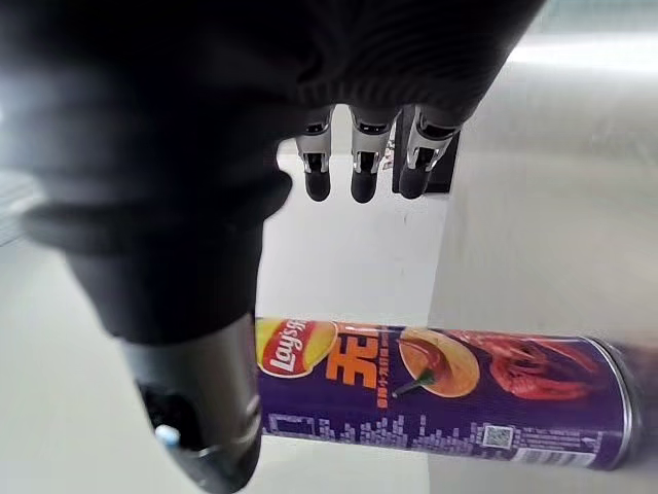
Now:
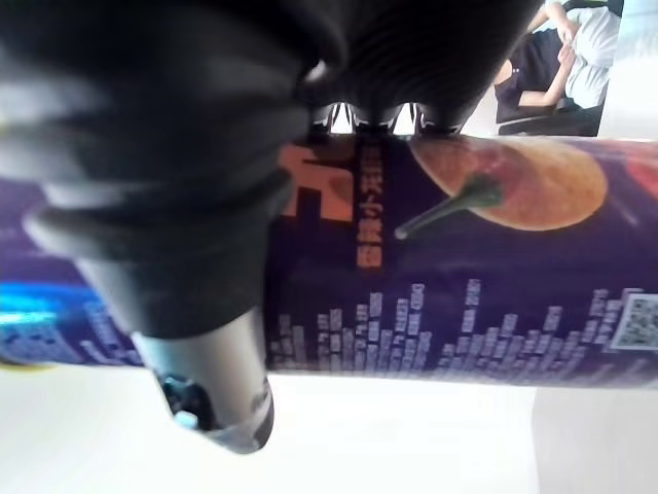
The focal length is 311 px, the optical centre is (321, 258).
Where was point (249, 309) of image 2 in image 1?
on the gripper
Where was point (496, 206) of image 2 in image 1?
moved
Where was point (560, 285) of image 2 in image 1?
moved
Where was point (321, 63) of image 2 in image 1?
moved
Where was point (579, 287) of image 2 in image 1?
moved
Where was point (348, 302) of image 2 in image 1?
moved
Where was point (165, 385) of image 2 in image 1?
on the gripper
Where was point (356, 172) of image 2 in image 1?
moved
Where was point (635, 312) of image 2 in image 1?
moved
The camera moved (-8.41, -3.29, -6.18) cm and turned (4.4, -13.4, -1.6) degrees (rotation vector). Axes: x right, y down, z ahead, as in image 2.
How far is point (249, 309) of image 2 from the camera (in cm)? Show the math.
Match in image 1: it moves with the camera, so can't triangulate
Depth by eye ≈ 6.6 cm
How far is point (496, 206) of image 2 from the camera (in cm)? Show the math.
Match in image 1: it moved, so can't triangulate
Depth by eye ≈ 7.4 cm
